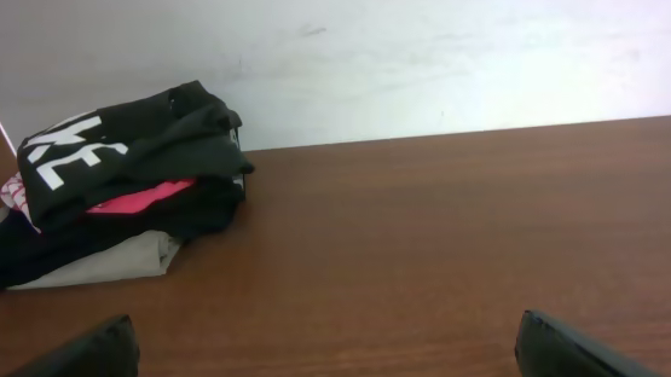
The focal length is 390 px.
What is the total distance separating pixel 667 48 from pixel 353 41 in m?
0.442

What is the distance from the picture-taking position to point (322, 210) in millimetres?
465

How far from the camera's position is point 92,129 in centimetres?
43.0

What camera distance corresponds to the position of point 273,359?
291 mm

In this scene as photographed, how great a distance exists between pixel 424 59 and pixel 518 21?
13.3cm

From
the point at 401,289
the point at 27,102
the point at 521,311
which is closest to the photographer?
the point at 521,311

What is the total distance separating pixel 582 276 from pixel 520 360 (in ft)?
0.975

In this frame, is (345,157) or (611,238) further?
(345,157)

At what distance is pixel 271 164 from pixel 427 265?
0.303 m

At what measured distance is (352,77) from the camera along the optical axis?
23.01 inches

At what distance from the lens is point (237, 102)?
0.607 meters

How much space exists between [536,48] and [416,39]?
17.1 centimetres

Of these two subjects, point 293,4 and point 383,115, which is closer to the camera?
point 293,4

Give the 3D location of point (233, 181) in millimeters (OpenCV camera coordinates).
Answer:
(-113, -7, 435)

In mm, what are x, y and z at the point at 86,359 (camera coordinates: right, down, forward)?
(-48, 33, 74)

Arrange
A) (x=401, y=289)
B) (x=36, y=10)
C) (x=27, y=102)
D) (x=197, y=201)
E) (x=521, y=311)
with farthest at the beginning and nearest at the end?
(x=27, y=102) > (x=36, y=10) > (x=197, y=201) > (x=401, y=289) > (x=521, y=311)

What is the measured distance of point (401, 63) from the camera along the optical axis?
573mm

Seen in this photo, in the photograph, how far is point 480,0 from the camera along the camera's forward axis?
20.85 inches

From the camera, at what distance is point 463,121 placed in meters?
0.613

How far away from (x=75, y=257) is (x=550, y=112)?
65.5cm

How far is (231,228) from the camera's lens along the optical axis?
1.476 feet

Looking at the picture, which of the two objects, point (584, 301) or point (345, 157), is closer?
point (584, 301)

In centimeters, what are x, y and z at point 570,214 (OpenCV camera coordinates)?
(24.7, 2.7, 41.4)
